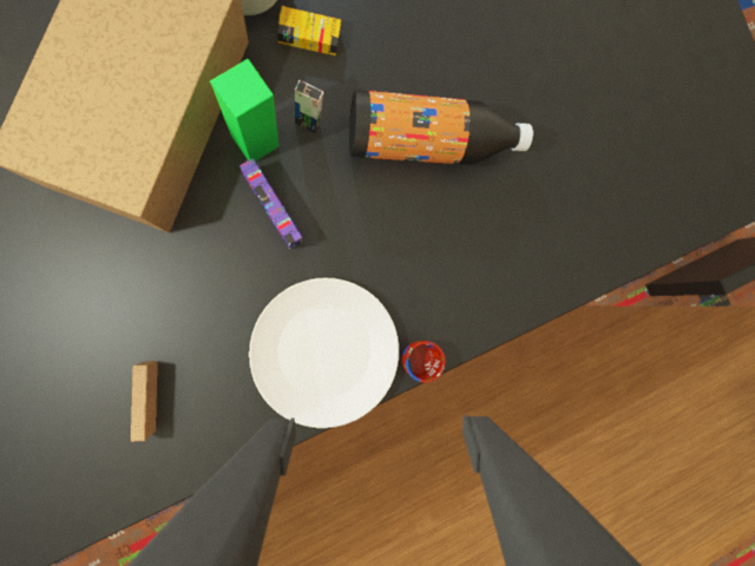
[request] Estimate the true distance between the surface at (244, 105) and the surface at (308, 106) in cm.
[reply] 9.5 cm
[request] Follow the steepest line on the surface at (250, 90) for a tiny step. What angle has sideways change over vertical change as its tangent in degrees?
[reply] 90 deg
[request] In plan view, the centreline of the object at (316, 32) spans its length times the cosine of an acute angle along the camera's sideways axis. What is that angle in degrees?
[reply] 8 deg
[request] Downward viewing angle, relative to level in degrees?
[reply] 80 deg
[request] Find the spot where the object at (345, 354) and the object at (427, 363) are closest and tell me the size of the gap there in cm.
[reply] 0.6 cm
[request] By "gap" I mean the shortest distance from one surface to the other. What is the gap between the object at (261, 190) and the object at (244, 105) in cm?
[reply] 0.7 cm
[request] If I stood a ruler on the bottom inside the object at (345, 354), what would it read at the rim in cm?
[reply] 1.6 cm
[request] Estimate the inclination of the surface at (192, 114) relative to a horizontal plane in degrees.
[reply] 90 deg
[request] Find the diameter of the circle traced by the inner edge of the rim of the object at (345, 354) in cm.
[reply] 16.0 cm
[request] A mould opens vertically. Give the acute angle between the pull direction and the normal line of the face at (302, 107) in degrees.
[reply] 90 deg
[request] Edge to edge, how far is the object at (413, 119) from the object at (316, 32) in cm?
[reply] 6.1 cm
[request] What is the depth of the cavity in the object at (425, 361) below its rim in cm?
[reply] 2.9 cm
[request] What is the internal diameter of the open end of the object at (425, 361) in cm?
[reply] 4.0 cm
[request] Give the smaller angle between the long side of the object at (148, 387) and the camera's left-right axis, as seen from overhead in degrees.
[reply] 90 deg
